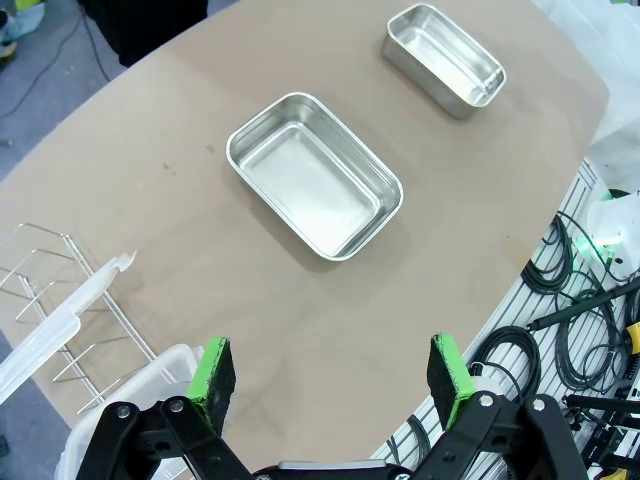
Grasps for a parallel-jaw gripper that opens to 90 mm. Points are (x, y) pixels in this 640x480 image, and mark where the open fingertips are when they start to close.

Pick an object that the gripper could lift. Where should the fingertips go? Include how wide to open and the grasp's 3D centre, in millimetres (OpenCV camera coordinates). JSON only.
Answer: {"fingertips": [[267, 101], [288, 127]], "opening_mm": 45, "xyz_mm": [-50, -155, 419]}

